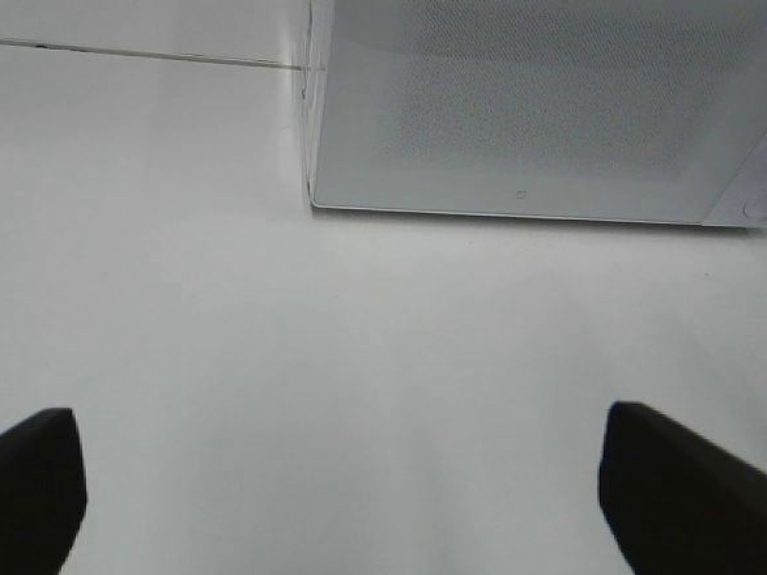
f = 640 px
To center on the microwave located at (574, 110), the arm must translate right.
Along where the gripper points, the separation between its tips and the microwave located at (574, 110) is 39.5 cm.
